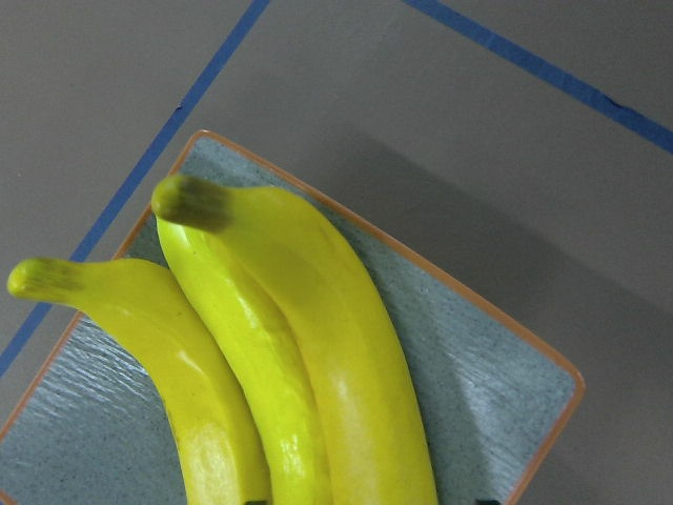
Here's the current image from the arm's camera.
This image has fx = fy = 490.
### closer to camera: pixel x=524, y=61 or pixel x=135, y=301?
pixel x=135, y=301

### Can you tell how far pixel x=70, y=55 is from the camera, in inches?
~13.4 inches

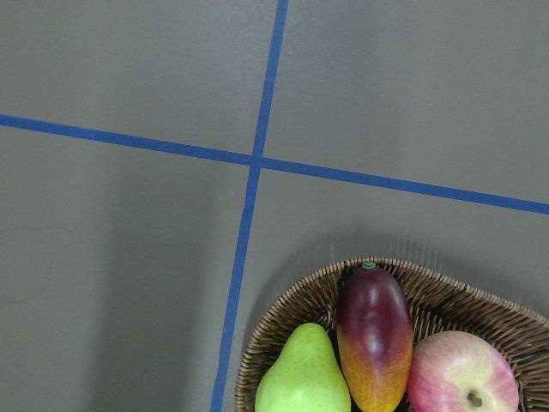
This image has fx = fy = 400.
### Can you tell how far pixel x=533, y=219 is from the camera, in inches?
~15.0 inches

